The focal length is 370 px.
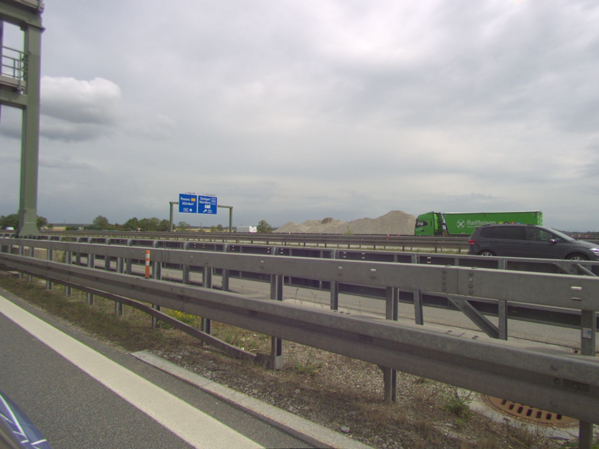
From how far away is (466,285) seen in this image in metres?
9.42

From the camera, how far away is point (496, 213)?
3945 cm

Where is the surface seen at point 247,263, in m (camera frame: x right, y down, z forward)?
(-2.24, 1.63, 16.06)

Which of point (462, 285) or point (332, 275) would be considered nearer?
point (462, 285)

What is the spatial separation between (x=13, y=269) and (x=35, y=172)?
411cm

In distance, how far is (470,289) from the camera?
8943 millimetres

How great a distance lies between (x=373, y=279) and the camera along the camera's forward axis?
10845 millimetres

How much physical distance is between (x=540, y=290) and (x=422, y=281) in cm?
279

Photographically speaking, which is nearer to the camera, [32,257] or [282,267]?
[32,257]

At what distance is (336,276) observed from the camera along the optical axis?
11445 mm

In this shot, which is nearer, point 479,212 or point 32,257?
point 32,257

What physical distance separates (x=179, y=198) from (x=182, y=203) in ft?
3.73

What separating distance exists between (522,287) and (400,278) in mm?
3196

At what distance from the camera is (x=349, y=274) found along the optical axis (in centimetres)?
1221

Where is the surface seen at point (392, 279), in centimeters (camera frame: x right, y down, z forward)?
(267, 153, 1071)

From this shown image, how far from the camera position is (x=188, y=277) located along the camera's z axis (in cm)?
1137

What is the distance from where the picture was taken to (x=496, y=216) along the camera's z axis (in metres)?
39.5

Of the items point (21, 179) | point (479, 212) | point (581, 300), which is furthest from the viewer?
point (479, 212)

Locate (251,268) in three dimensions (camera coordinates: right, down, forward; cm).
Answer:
(-180, 160, 1406)

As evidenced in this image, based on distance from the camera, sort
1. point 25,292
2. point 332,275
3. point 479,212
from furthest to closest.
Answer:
point 479,212 > point 332,275 > point 25,292

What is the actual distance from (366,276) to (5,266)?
36.7 ft

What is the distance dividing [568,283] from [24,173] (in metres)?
16.1

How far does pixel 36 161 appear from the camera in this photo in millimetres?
13698
